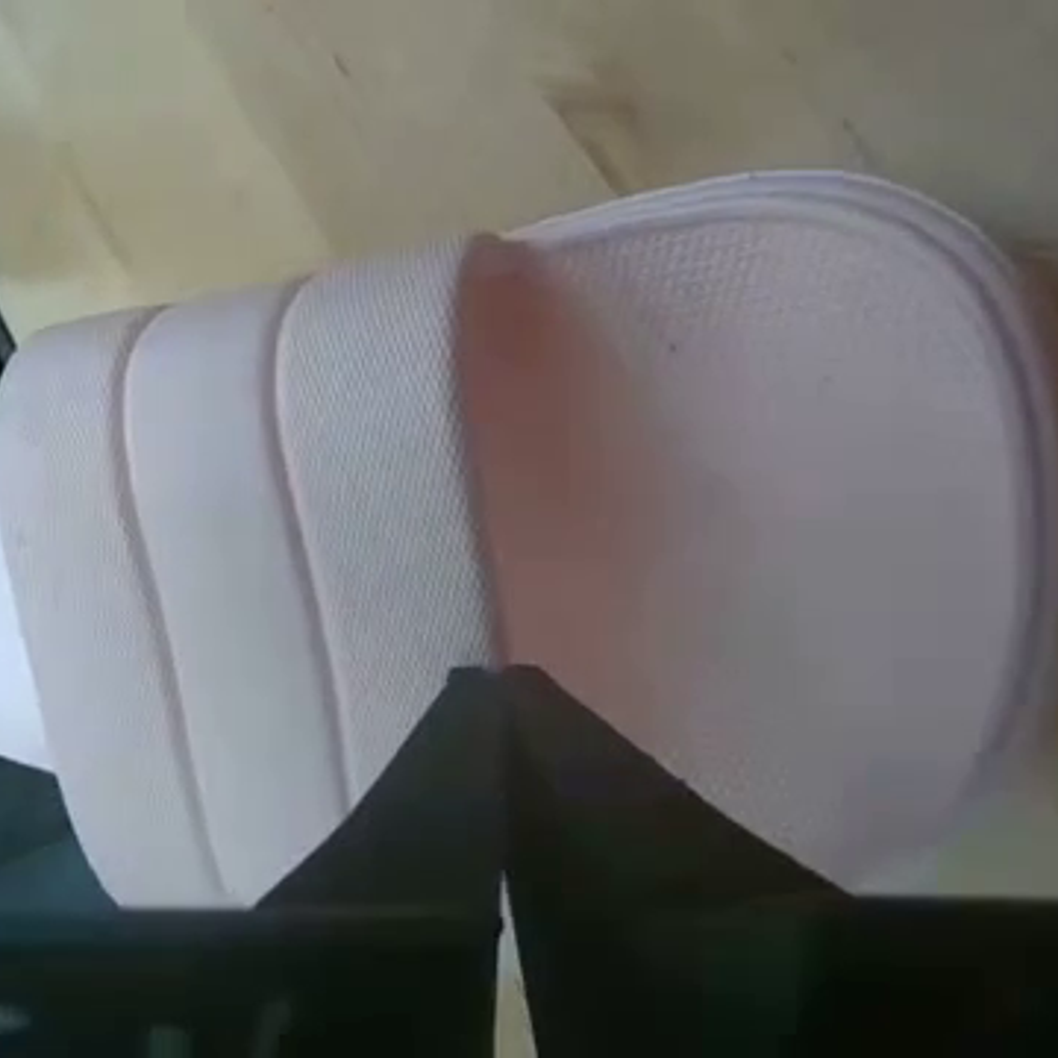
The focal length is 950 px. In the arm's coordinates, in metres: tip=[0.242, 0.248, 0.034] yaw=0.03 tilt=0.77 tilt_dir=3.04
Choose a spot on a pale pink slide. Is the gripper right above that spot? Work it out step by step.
Pale pink slide: at (650, 445)
Where the gripper would land: (597, 651)
Offset right in the picture ≈ 0.003 m
Offset up in the picture ≈ 0.027 m
Picture right, in the arm's axes = (cos(yaw), sin(yaw)) = (cos(0.03), sin(0.03)) = (1.000, 0.030)
Picture up, in the arm's axes = (-sin(yaw), cos(yaw)) = (-0.030, 1.000)
Move = offset right × picture right + offset up × picture up = 0.003 × (1.000, 0.030) + 0.027 × (-0.030, 1.000) = (0.002, 0.027) m
New position = tip + move = (0.242, 0.248) + (0.002, 0.027) = (0.244, 0.275) m
Length of the move = √(0.002² + 0.027²) = 0.027 m
Lined up (within 0.02 m)? 0.027 ≥ 0.02, so no
